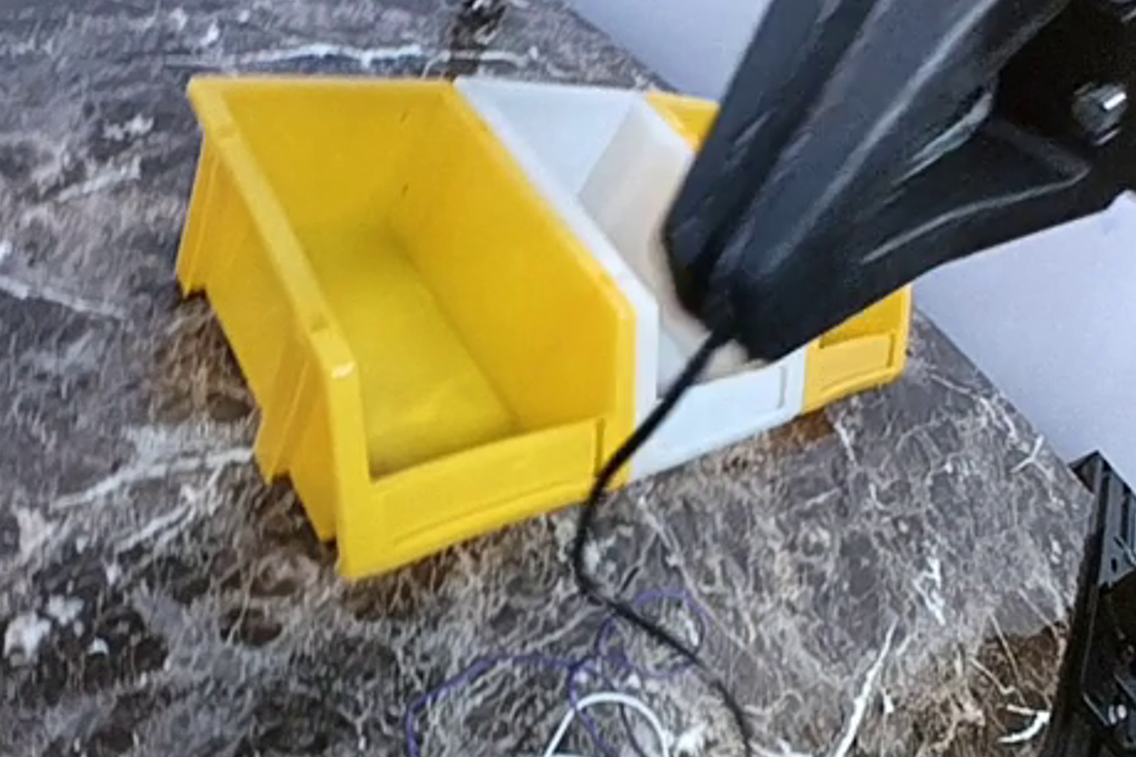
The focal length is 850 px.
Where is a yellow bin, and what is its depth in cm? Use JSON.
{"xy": [431, 342], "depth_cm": 35.4}
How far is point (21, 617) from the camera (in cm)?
21.7
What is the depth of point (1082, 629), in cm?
43.3
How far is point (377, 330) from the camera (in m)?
0.347
